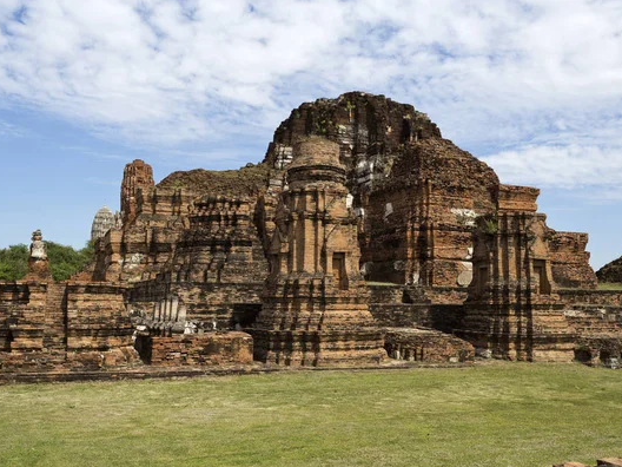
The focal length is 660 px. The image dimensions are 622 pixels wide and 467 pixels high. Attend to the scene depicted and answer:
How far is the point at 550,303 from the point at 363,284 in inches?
251

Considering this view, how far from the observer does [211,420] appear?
9311 mm

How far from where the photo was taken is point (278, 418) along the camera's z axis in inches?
381

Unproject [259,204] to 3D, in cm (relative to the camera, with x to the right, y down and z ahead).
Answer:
(-253, -143, 3246)

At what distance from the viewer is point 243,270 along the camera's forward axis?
26.1 meters

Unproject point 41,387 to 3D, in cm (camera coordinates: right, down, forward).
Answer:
(-484, 277, 1191)

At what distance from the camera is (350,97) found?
153 ft

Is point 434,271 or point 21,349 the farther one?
point 434,271

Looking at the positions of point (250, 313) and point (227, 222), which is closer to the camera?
point (250, 313)

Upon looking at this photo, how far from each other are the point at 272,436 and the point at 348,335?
8.34m

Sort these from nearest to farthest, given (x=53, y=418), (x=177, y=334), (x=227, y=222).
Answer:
(x=53, y=418) → (x=177, y=334) → (x=227, y=222)

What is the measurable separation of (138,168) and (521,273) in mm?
28035

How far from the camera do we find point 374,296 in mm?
25644

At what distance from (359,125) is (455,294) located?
20441mm

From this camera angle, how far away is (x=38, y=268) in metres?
21.6

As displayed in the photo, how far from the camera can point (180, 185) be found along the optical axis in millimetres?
35834

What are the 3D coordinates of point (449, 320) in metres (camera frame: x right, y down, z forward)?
(4.76, 2.98, 22.50)

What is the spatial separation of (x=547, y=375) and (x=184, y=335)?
8.72 m

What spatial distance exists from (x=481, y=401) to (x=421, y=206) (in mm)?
19113

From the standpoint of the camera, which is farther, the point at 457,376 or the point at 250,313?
the point at 250,313

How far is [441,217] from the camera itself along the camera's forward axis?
29.9m

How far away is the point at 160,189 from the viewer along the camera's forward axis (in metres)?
32.7

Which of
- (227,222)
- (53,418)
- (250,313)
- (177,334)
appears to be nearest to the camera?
(53,418)
